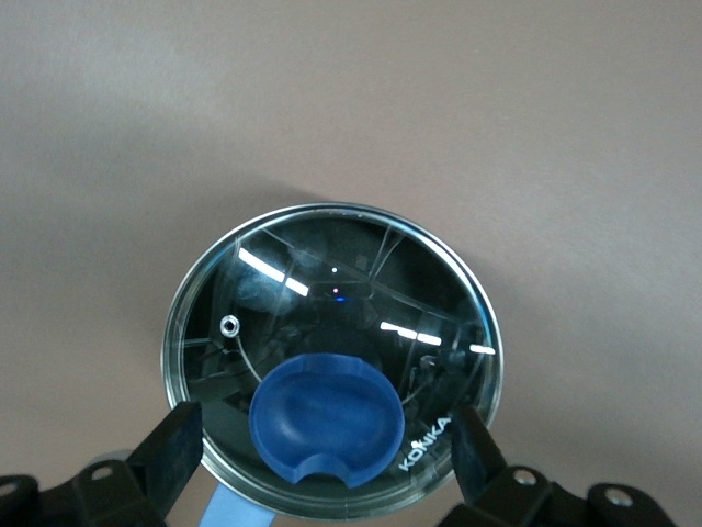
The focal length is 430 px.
Operator: Camera distance of the blue handle at [228, 512]? (Unit: cm) No need to be exact. Write numbers in words.
Robot: Twenty-three centimetres
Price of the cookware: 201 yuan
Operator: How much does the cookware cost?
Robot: 201 yuan
Operator: How far is it from the spot at [339, 500] over to the blue knob at [324, 408]? (Unit: cm) No need to be exact. Write numbers in words.
Robot: Ten centimetres
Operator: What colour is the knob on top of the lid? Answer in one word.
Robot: Blue
Operator: Which has more distance from the camera: the blue knob at [324, 408] or the spot at [197, 294]?
Robot: The spot at [197, 294]
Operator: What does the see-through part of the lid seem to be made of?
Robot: It seems to be made of glass.
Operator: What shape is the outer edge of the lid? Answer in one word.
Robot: Round
